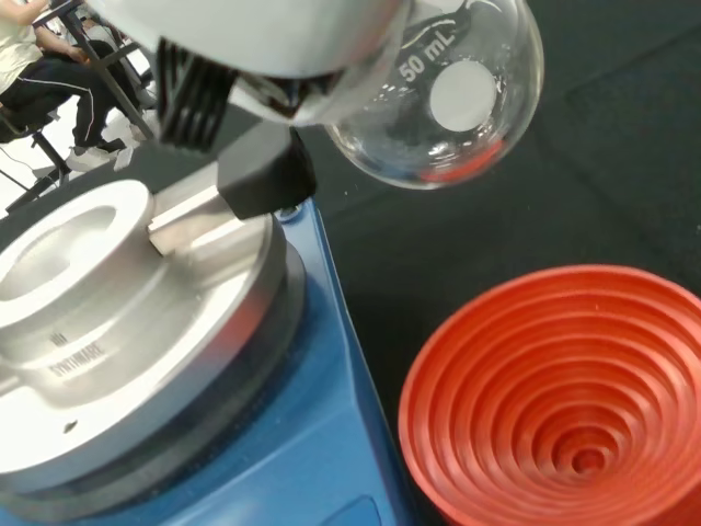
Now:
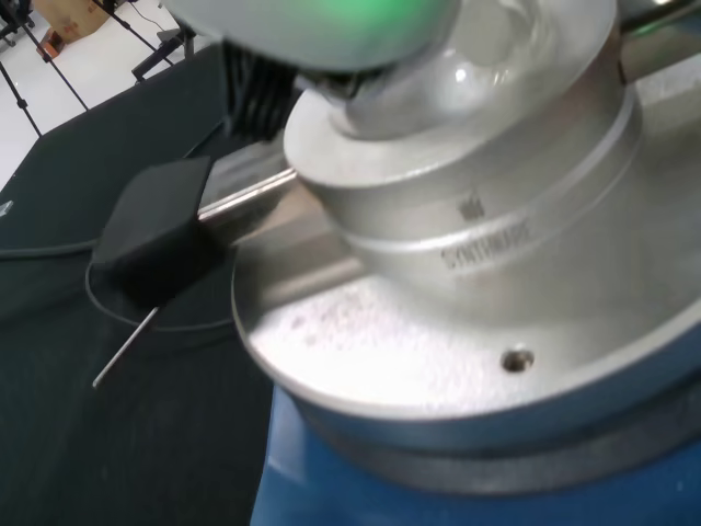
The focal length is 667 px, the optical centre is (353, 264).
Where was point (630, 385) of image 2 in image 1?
[130, 431]
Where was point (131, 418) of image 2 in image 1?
out of view
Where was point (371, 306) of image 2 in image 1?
[16, 406]
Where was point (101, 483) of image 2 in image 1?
out of view
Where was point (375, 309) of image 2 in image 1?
[17, 408]
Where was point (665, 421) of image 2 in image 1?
[172, 452]
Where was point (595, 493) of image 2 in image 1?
[143, 505]
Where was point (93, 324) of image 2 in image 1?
out of view
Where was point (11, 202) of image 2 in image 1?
out of view
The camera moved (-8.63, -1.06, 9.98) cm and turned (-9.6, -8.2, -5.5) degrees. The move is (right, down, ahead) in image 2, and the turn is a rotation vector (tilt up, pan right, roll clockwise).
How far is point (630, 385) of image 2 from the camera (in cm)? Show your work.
In image 1: (130, 431)
Lens distortion: small
Without the rotation = (130, 431) rotated by (9.6, 8.2, 5.5) degrees = (227, 296)
Disparity in x = 227 - 630 = -403 px
Pixels from centre = 227 - 353 = -126 px
Depth = (focal length · move right - pixels from centre · move ahead) / disparity = (667 · (-8.63) - (-126) · 9.98) / (-403) = (-5756.21 - (-1257.48)) / (-403) = -4498.73 / (-403) = 11.2 cm
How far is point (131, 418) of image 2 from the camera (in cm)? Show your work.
In image 1: out of view, so can't triangulate
Estimated depth ≈ 32.1 cm
